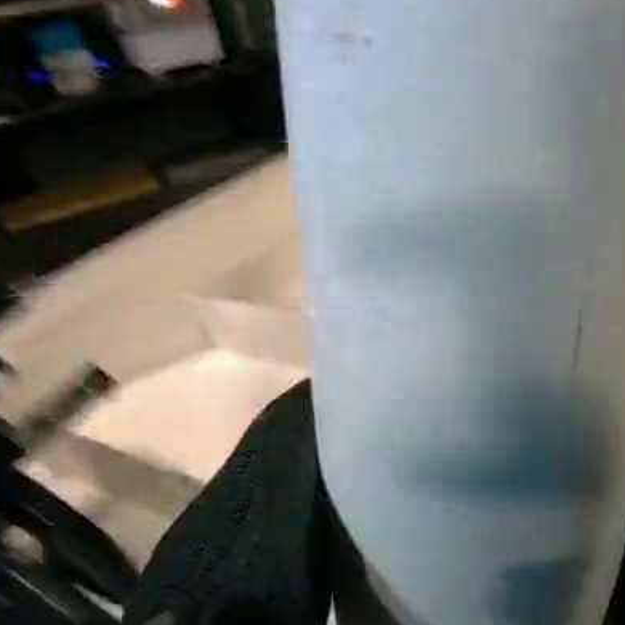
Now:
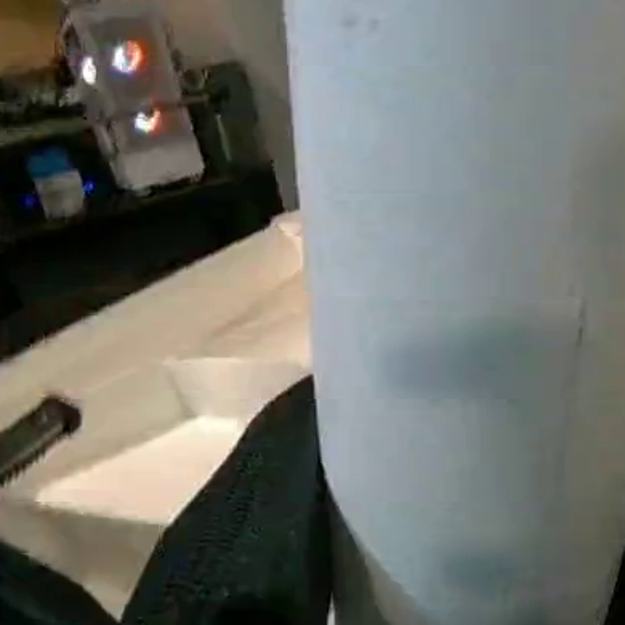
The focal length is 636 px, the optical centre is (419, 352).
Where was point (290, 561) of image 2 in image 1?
on the gripper
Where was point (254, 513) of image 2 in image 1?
on the gripper
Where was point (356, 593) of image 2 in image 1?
on the gripper
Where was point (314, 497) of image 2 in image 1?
on the gripper
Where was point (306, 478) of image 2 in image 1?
on the gripper
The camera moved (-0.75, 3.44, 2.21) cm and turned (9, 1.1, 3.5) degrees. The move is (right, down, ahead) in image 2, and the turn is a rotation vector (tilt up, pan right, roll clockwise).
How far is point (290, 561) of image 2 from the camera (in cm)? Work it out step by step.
Match in image 1: it moves with the camera, so can't triangulate
Estimated depth ≈ 6.2 cm
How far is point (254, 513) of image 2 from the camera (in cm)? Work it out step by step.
Match in image 1: it moves with the camera, so can't triangulate
Estimated depth ≈ 6.5 cm
